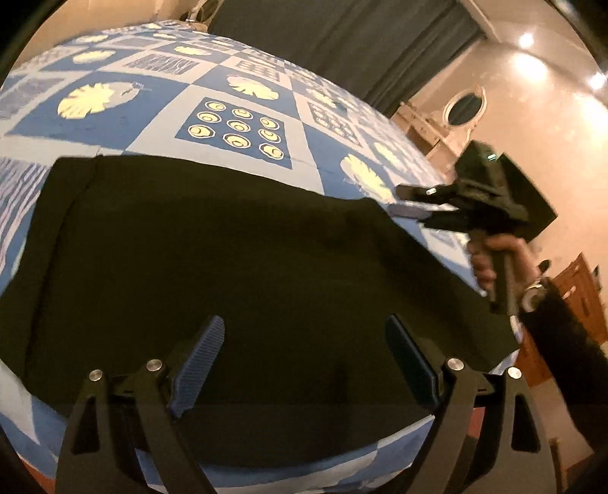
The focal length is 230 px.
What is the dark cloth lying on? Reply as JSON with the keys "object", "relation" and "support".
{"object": "dark cloth", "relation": "on", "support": "patterned bed cover"}
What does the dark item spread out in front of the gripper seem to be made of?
Fabric
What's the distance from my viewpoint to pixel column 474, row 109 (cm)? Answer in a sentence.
The camera is separated from pixel column 474, row 109 by 185.8cm.
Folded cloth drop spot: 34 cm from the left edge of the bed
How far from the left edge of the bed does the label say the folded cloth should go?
The label says it should go 34 cm from the left edge of the bed.
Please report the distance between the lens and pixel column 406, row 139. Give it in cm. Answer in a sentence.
As far as I can tell, pixel column 406, row 139 is 126.5cm from the camera.
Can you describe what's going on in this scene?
A dark piece of cloth is spread over a blue and white patterned bed cover, seen from a camera just behind a pair of gripper fingers. On the right, a person's hand holds another dark gripper-like device near the edge of the cloth. Curtains, an oval mirror and ceiling lights can be seen in the background.
